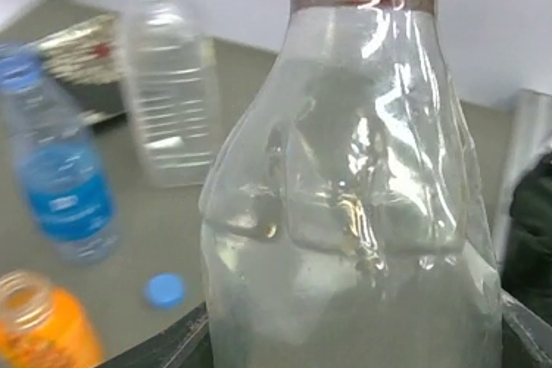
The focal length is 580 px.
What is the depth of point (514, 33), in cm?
73.2
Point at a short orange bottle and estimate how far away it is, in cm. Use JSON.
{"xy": [44, 336], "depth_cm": 41.2}
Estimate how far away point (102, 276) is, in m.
0.550
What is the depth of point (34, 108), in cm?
42.9
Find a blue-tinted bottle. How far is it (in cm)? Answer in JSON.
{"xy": [58, 162], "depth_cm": 46.0}
